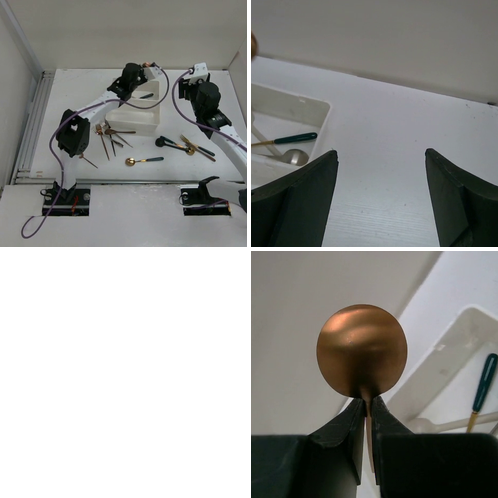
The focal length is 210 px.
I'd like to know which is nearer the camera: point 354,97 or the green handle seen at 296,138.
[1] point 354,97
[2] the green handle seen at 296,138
2
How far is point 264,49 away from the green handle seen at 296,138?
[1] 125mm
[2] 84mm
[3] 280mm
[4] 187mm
3
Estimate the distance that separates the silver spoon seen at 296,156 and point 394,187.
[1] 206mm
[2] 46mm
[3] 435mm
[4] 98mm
1
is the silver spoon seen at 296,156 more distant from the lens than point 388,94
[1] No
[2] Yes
1
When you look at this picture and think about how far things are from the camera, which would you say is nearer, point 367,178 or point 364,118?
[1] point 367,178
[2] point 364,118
1
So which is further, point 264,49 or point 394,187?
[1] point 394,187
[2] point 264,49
2
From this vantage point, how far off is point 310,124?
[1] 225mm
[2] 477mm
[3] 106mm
2
